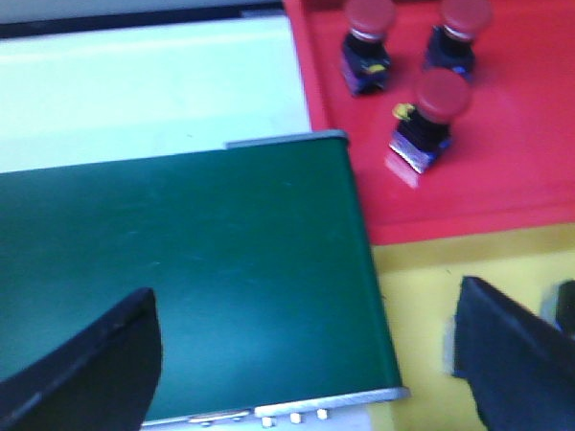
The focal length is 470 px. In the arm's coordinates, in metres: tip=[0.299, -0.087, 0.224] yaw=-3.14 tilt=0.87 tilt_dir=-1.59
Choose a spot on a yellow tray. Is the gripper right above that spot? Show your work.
Yellow tray: pixel (527, 260)
Going straight down, the gripper lands at: (309, 389)
Error right in the picture ≈ 0.159 m
Error up in the picture ≈ 0.092 m
Picture right, in the arm's axes = (cos(yaw), sin(yaw)) = (cos(-3.14), sin(-3.14)) = (-1.000, -0.002)
Picture up, in the arm's axes = (-sin(yaw), cos(yaw)) = (0.002, -1.000)
Move = error right · picture right + error up · picture up = 0.159 · (-1.000, -0.002) + 0.092 · (0.002, -1.000) = (-0.159, -0.092) m
Goal = tip + move = (0.299, -0.087) + (-0.159, -0.092) = (0.140, -0.179) m
Length of the move = √((-0.159)² + (-0.092)²) = 0.184 m
Lined up (within 0.02 m)? 0.184 ≥ 0.02, so no
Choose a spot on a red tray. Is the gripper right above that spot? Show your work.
Red tray: pixel (529, 158)
Going straight down, the gripper lands at: (309, 389)
Error right in the picture ≈ 0.178 m
Error up in the picture ≈ 0.176 m
Picture right, in the arm's axes = (cos(yaw), sin(yaw)) = (cos(-3.14), sin(-3.14)) = (-1.000, -0.002)
Picture up, in the arm's axes = (-sin(yaw), cos(yaw)) = (0.002, -1.000)
Move = error right · picture right + error up · picture up = 0.178 · (-1.000, -0.002) + 0.176 · (0.002, -1.000) = (-0.178, -0.176) m
Goal = tip + move = (0.299, -0.087) + (-0.178, -0.176) = (0.121, -0.263) m
Length of the move = √((-0.178)² + (-0.176)²) = 0.250 m
Lined up (within 0.02 m)? 0.250 ≥ 0.02, so no
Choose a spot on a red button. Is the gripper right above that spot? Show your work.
Red button: pixel (444, 93)
Going straight down, the gripper lands at: (309, 389)
Error right in the picture ≈ 0.091 m
Error up in the picture ≈ 0.178 m
Picture right, in the arm's axes = (cos(yaw), sin(yaw)) = (cos(-3.14), sin(-3.14)) = (-1.000, -0.002)
Picture up, in the arm's axes = (-sin(yaw), cos(yaw)) = (0.002, -1.000)
Move = error right · picture right + error up · picture up = 0.091 · (-1.000, -0.002) + 0.178 · (0.002, -1.000) = (-0.091, -0.178) m
Goal = tip + move = (0.299, -0.087) + (-0.091, -0.178) = (0.208, -0.265) m
Length of the move = √((-0.091)² + (-0.178)²) = 0.200 m
Lined up (within 0.02 m)? 0.200 ≥ 0.02, so no
